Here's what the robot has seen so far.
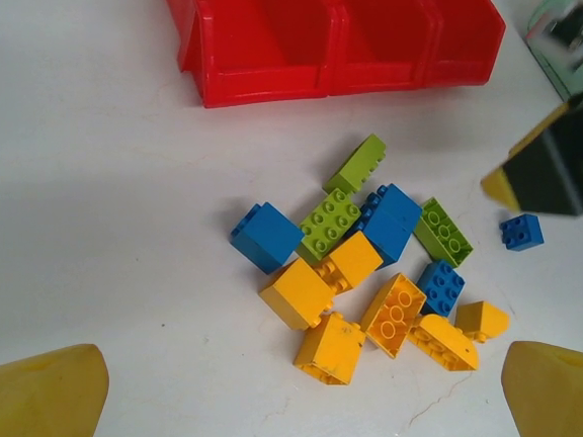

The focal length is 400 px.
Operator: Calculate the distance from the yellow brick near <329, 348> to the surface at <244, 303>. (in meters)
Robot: 0.069 metres
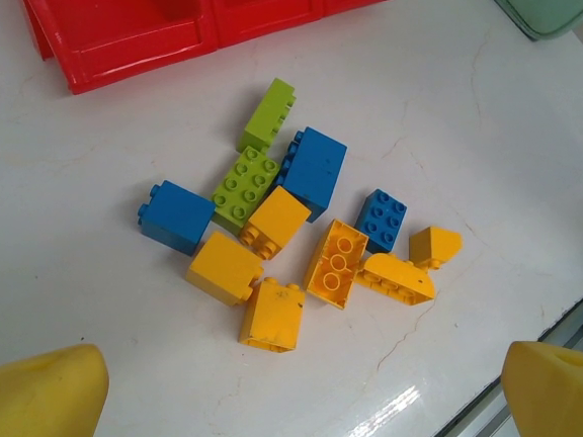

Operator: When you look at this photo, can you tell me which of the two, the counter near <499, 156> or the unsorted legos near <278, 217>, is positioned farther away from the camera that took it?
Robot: the counter
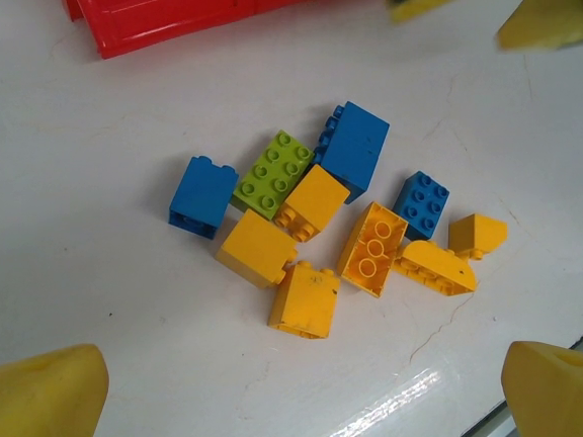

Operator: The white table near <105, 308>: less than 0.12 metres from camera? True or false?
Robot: false
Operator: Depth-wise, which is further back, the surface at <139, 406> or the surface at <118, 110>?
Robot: the surface at <118, 110>
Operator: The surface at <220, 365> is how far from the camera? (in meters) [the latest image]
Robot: 0.248 metres
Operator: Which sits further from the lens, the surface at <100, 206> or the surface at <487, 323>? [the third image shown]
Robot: the surface at <487, 323>
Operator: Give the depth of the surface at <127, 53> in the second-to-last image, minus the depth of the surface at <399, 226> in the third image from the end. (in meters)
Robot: -0.050 metres
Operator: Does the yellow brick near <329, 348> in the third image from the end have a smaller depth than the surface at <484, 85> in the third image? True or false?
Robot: true
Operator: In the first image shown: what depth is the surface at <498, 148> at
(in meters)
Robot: 0.489 metres
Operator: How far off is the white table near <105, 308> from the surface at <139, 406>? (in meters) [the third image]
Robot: 0.060 metres
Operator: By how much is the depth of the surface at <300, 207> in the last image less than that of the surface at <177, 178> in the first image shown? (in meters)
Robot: 0.044 metres
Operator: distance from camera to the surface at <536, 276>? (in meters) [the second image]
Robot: 0.391 metres
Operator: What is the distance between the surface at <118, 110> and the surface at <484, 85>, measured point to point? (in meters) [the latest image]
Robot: 0.346 metres
